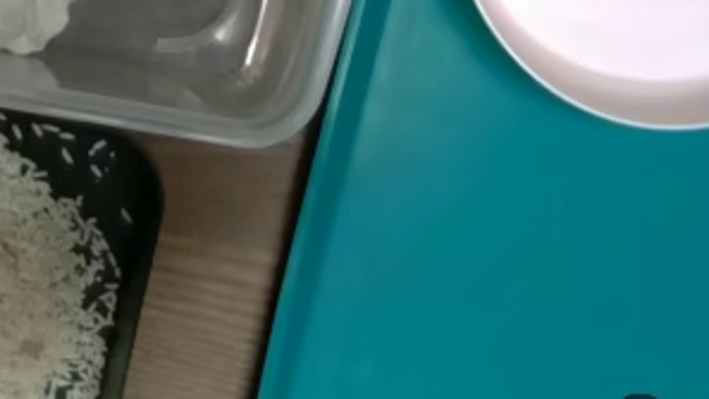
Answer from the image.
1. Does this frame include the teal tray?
Yes
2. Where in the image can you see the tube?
Not in this picture
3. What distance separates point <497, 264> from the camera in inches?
13.4
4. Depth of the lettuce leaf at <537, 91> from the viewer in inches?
No lettuce leaf in view
